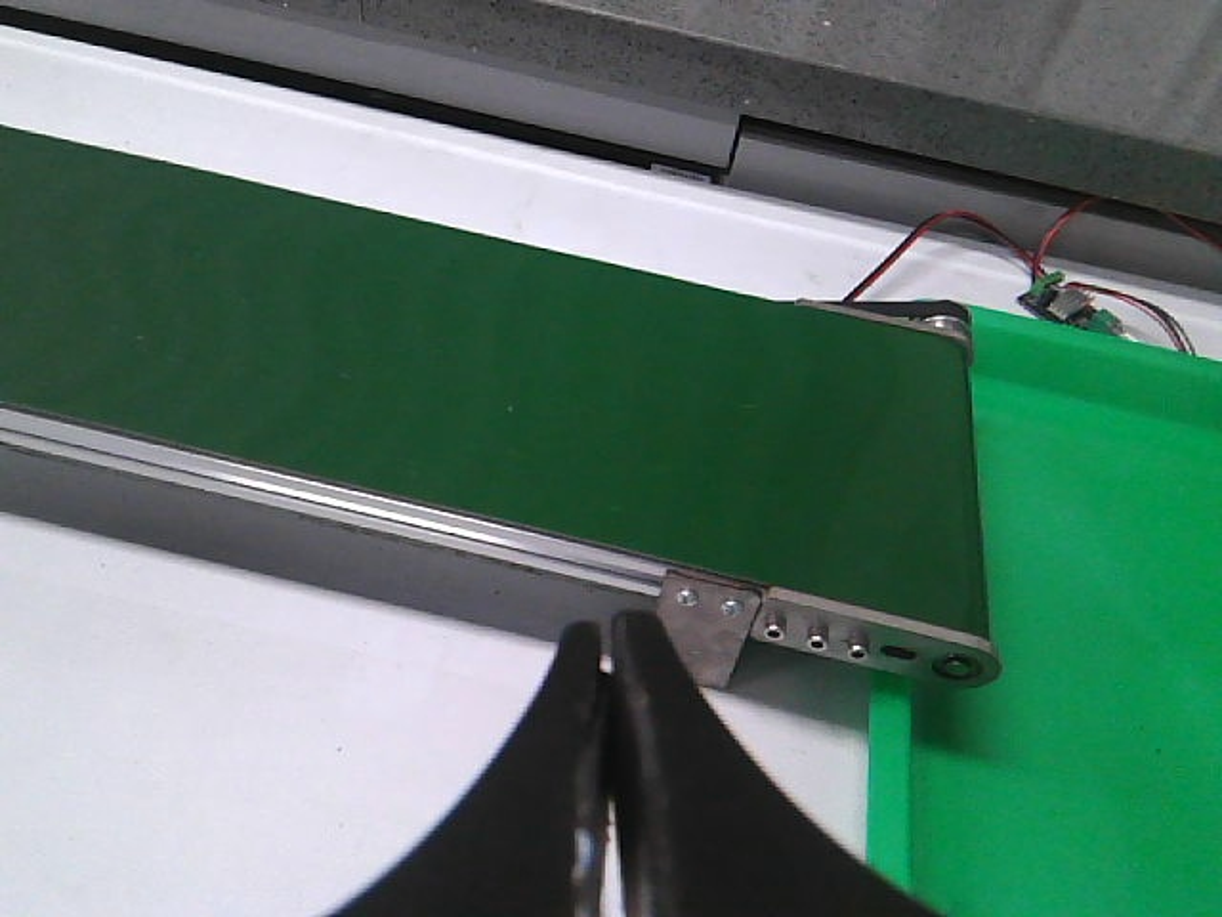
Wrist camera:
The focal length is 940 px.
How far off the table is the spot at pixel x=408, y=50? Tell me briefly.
Measured up from the table, the spot at pixel x=408, y=50 is at 4.0 centimetres.
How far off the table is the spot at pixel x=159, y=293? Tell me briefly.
The spot at pixel x=159, y=293 is 6.8 centimetres above the table.
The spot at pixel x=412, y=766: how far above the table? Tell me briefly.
Relative to the table, the height of the spot at pixel x=412, y=766 is 0.0 centimetres.
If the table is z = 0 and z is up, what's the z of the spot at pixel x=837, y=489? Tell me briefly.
The spot at pixel x=837, y=489 is 6.7 centimetres above the table.
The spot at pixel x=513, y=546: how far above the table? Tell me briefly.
Relative to the table, the height of the spot at pixel x=513, y=546 is 6.0 centimetres.
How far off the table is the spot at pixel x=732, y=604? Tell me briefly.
Relative to the table, the height of the spot at pixel x=732, y=604 is 5.9 centimetres.
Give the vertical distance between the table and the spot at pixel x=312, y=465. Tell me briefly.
Measured up from the table, the spot at pixel x=312, y=465 is at 6.8 centimetres.
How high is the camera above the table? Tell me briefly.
The camera is 33.0 centimetres above the table.
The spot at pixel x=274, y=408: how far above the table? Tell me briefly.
Measured up from the table, the spot at pixel x=274, y=408 is at 6.8 centimetres.
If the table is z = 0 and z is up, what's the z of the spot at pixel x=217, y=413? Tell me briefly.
Relative to the table, the height of the spot at pixel x=217, y=413 is 6.8 centimetres.
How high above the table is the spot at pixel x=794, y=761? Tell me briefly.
Relative to the table, the height of the spot at pixel x=794, y=761 is 0.0 centimetres.
